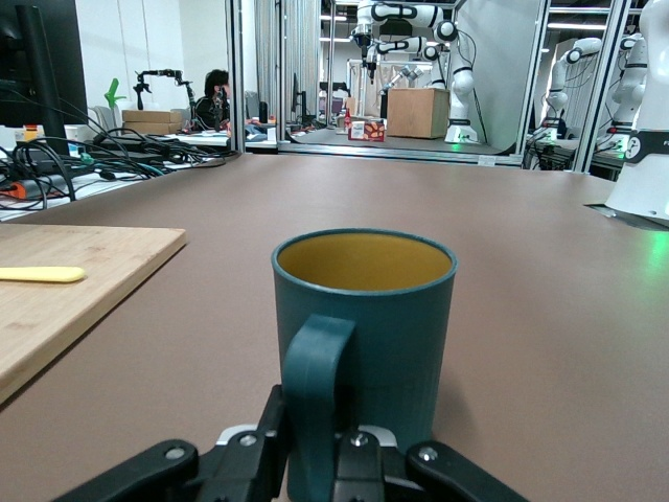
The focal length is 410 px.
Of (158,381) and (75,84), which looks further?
(75,84)

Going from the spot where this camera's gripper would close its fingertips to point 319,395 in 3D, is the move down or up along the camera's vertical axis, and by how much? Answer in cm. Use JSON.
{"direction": "up", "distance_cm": 1.9}

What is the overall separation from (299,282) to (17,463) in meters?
0.156

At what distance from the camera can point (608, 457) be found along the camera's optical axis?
19.6 centimetres

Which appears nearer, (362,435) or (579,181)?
(362,435)

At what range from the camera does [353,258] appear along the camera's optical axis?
20.6 cm

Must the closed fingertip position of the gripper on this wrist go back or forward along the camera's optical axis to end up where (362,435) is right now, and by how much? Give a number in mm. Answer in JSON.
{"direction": "back", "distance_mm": 45}

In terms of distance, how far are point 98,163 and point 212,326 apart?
2.613 ft

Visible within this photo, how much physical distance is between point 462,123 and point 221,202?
2.056m

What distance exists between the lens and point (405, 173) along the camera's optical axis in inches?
44.80

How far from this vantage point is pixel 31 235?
1.395 ft

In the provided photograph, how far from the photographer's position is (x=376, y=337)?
14.4 centimetres

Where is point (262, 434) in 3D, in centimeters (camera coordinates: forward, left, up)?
(12.2, 2.3, -5.4)

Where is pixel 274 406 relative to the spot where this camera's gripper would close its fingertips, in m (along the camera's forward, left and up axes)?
(-0.023, 0.012, 0.010)

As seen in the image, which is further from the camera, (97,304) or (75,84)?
(75,84)

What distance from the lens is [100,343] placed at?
27.0 centimetres

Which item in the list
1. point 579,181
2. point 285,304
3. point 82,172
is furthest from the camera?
point 579,181

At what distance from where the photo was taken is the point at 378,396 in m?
0.151

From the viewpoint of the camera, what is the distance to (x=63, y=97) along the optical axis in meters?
0.976

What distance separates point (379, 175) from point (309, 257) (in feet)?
3.053

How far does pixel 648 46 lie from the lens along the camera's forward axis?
69.7 cm

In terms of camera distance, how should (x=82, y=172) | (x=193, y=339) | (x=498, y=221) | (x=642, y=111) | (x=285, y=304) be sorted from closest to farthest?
(x=285, y=304)
(x=193, y=339)
(x=498, y=221)
(x=642, y=111)
(x=82, y=172)

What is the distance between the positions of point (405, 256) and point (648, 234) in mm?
610

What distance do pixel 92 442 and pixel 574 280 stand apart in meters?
0.435

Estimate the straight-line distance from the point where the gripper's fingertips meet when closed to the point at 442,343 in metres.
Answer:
0.060

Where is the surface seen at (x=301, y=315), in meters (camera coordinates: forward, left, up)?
(0.149, 0.013, -0.022)

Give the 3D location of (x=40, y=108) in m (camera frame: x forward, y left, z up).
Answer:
(0.874, 0.647, 0.321)
